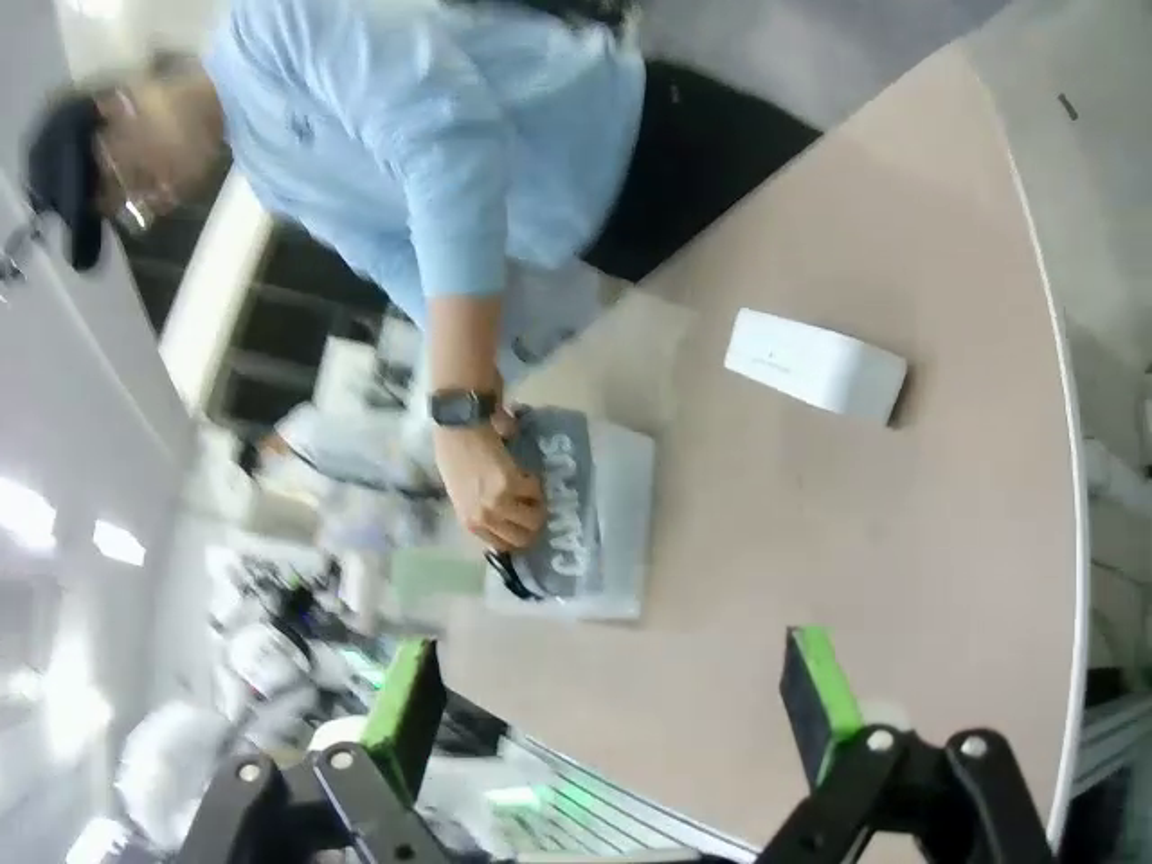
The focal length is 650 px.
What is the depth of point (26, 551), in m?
2.079
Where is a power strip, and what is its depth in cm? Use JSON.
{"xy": [816, 364], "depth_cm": 39.3}
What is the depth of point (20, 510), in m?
1.978
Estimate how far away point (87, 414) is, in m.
2.677
